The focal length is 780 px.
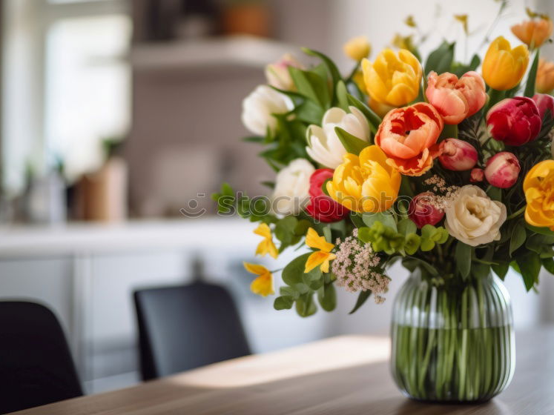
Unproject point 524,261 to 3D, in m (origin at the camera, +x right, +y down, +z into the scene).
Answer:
(0.31, 0.07, 0.96)

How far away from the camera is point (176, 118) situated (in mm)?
4069

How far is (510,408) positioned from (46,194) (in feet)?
7.66

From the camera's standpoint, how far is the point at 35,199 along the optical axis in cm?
299

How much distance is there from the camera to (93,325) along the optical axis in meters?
2.66

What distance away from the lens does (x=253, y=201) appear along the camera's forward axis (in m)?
1.02

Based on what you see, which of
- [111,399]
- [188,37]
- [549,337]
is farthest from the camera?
[188,37]

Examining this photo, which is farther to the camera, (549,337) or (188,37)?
(188,37)

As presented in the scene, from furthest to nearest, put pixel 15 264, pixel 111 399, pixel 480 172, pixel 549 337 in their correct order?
1. pixel 15 264
2. pixel 549 337
3. pixel 111 399
4. pixel 480 172

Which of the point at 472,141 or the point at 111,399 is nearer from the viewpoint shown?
the point at 472,141

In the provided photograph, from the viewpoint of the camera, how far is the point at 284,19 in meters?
3.94

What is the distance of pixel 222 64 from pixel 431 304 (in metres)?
2.82

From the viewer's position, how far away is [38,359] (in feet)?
4.09

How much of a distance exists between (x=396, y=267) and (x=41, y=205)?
60.9 inches

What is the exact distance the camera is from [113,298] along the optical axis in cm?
274

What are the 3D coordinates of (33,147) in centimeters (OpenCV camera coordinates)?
(-134, -33, 433)

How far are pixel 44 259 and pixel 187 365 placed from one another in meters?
1.09

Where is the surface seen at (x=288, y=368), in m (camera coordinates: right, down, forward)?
(0.02, 0.28, 1.35)

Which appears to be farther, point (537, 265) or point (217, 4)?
point (217, 4)

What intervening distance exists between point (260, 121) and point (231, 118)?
2.85 m

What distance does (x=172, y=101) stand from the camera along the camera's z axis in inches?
160

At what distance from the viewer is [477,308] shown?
1.00 metres

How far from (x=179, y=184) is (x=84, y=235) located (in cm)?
129
